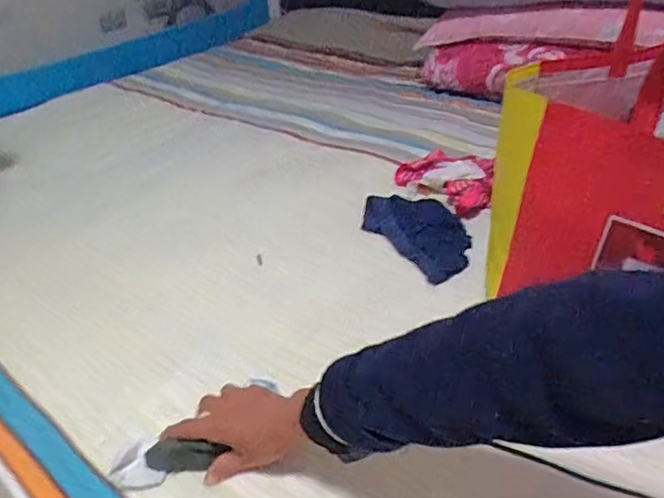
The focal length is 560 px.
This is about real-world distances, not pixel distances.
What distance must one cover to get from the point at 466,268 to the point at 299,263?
23.5 cm

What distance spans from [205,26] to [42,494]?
1368mm

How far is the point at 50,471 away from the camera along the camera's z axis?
562 millimetres

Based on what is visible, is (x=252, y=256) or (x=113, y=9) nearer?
(x=252, y=256)

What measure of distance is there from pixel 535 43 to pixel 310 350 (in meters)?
0.825

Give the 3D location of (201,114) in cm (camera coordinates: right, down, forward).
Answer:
(-30.0, -30.9, 129.7)

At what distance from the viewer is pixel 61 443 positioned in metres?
0.589

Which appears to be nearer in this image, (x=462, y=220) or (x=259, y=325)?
(x=259, y=325)

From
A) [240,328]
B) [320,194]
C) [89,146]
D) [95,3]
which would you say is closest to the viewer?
[240,328]

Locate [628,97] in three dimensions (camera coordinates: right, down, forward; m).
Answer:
(0.344, -0.175, 0.653)

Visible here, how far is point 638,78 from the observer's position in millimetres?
643

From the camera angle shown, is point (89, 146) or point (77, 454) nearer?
point (77, 454)

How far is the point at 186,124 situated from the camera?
127.7cm

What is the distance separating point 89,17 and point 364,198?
98.4 centimetres

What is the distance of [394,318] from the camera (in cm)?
70.7

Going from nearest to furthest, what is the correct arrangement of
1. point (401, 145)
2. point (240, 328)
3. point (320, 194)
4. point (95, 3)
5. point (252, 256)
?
point (240, 328) → point (252, 256) → point (320, 194) → point (401, 145) → point (95, 3)

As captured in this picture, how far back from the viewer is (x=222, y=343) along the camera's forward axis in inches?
27.12

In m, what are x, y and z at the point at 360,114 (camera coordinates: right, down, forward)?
(0.063, -0.290, 1.217)

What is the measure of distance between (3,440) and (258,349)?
282 millimetres

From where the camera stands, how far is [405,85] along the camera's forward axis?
130.2 centimetres

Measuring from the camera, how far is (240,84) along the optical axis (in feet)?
4.668

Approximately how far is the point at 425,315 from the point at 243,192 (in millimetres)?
440

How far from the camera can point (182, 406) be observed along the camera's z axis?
625mm
